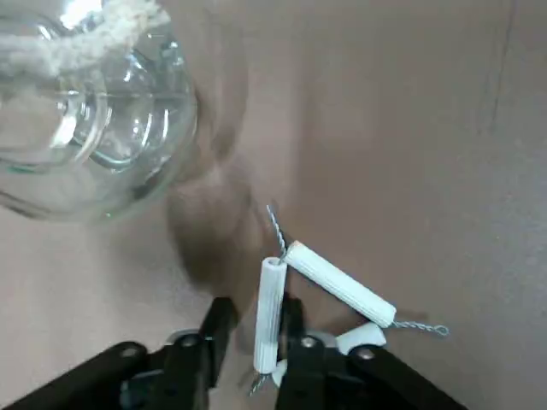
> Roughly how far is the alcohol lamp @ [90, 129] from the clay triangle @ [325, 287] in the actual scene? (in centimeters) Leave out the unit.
11.1
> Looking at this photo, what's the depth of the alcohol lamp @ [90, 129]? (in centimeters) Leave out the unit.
8.6
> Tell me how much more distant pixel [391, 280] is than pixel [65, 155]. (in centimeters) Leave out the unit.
6.3
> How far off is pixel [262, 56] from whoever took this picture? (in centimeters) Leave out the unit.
13.2
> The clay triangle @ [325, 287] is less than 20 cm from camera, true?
yes
